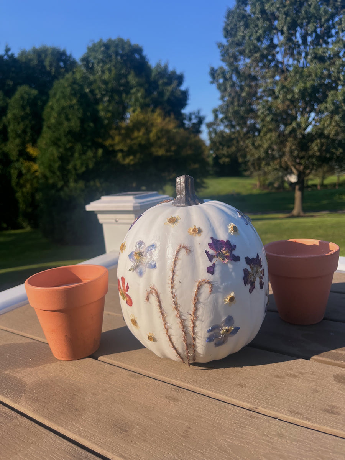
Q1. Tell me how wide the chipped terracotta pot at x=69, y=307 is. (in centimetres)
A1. approximately 11.7 centimetres

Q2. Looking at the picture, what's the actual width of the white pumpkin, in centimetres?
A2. approximately 16.8 centimetres

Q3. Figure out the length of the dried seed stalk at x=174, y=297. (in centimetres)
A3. approximately 13.2 centimetres

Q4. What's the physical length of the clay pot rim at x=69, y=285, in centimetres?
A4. approximately 10.4 centimetres

